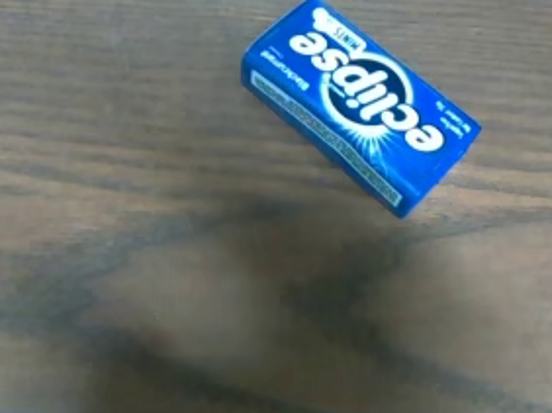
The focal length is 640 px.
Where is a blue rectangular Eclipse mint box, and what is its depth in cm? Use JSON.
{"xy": [347, 94], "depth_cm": 21.0}
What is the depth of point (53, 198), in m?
0.214
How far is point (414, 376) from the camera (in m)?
0.201
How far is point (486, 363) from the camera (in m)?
0.204
